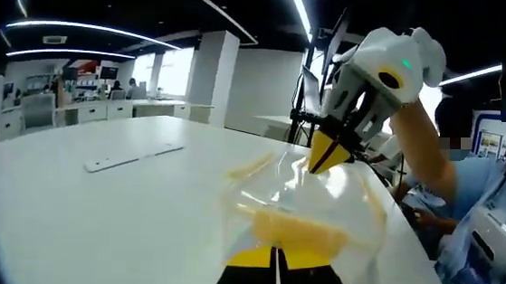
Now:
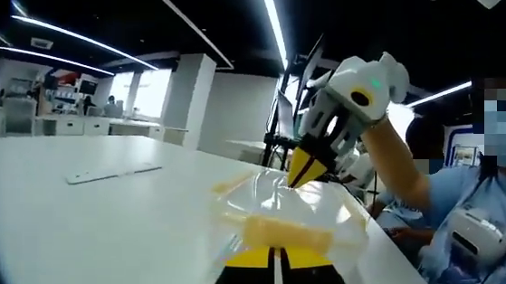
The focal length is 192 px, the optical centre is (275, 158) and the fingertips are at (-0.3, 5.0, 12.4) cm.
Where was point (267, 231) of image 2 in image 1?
[278, 226]
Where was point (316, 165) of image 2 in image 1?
[338, 150]
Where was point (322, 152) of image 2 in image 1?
[346, 136]
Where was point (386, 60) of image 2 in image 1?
[418, 35]
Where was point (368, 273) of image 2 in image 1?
[385, 267]
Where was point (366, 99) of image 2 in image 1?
[395, 81]
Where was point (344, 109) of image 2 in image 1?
[371, 88]
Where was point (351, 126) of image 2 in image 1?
[379, 107]
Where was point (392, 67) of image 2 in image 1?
[426, 44]
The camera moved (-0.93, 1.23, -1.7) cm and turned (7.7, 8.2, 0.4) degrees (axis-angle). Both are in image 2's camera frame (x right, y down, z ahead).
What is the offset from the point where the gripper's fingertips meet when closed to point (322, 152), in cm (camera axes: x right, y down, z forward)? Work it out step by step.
In image 1: (346, 136)
Lens distortion: small
Corrected for the turn = (346, 136) rotated by (-7.7, -8.2, -0.4) degrees = (316, 162)
Shift in y = 162 - 152 = 10 px
Pixels from centre = 162 - 158 = 4 px
Depth = (focal length × move down - pixels from centre × move ahead) / shift = (192 × 1.23 - 4 × (-1.7)) / 10 = (236.16 - (-6.8)) / 10 = 242.96 / 10 = 24.3 cm
Right of the camera ≈ 6.1 cm
Down from the camera ≈ -0.8 cm
From the fingertips = (right, down, depth) - fingertips = (6.1, -0.8, 24.3) - (-0.3, 5.0, 12.4) = (6.4, -5.8, 11.9) cm
Would closing now pinch that exact spot? no
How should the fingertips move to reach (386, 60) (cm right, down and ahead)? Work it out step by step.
In image 1: (418, 35)
Lens distortion: too large to triangulate
Depth by eye ≈ 17.9 cm
Right of the camera ≈ 13.2 cm
Down from the camera ≈ -11.8 cm
From the fingertips = (right, down, depth) - fingertips = (13.2, -11.8, 17.9) - (-0.3, 5.0, 12.4) = (13.5, -16.8, 5.5) cm
Would closing now pinch that exact spot? no
